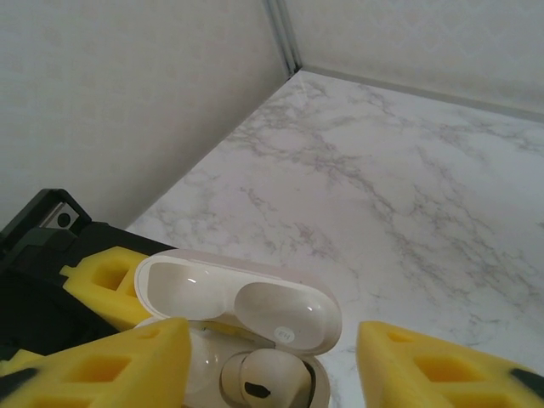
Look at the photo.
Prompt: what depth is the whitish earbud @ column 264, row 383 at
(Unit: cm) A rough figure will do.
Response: about 9 cm

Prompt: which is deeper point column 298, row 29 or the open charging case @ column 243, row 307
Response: point column 298, row 29

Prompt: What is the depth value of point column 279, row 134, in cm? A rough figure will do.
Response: about 67 cm

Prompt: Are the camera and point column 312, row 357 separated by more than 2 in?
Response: yes

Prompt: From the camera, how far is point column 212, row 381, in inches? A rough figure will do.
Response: about 4 in

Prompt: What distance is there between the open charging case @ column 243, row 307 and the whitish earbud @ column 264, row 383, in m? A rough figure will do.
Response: about 0.02 m

